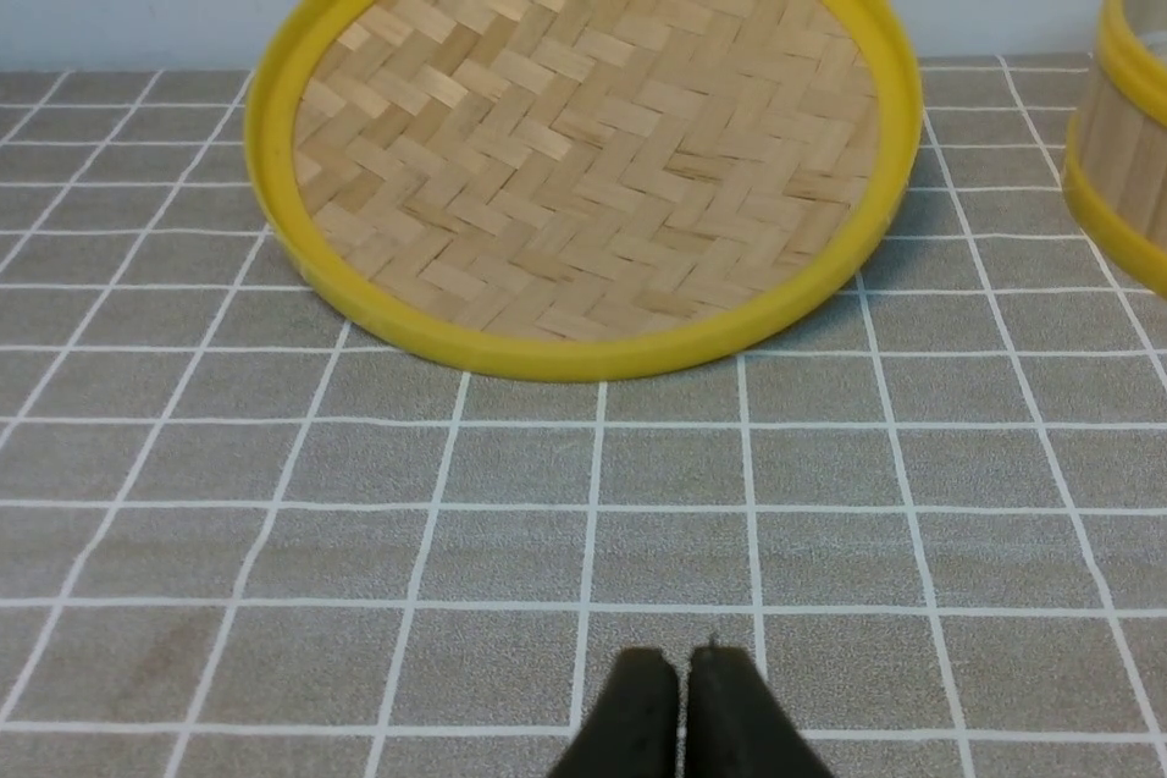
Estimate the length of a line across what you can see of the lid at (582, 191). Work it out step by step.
Physical span ≈ 23.4 cm
Edges: (255, 191), (903, 191)
Span in pixels = 903 - 255 = 648 px
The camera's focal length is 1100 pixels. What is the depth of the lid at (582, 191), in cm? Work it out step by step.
Distance = focal length · physical span / span in pixels = 1100 · 23.4 / 648 = 39.7 cm
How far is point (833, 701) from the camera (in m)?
0.276
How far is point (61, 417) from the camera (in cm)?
35.2
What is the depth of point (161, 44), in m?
0.562
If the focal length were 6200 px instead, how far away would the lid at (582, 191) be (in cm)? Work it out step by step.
Distance = focal length · physical span / span in pixels = 6200 · 23.4 / 648 = 223.9 cm
